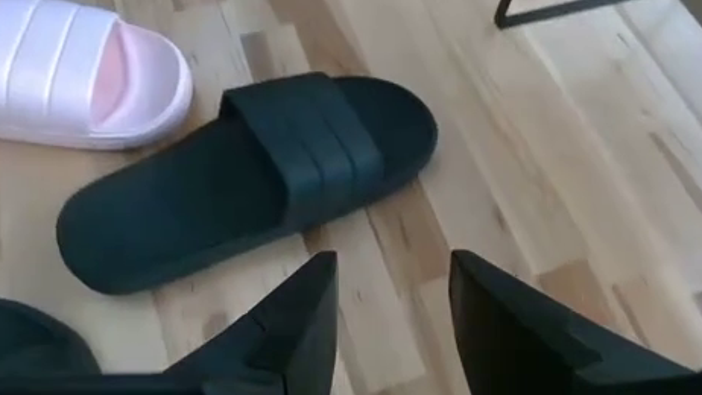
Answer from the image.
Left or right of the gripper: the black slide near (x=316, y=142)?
Left.
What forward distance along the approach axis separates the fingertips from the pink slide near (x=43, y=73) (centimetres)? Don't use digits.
Twenty-one centimetres.
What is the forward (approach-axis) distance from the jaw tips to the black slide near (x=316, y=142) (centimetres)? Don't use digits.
Eighteen centimetres.
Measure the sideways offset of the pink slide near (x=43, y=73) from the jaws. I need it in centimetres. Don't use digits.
Left: twenty-one centimetres.
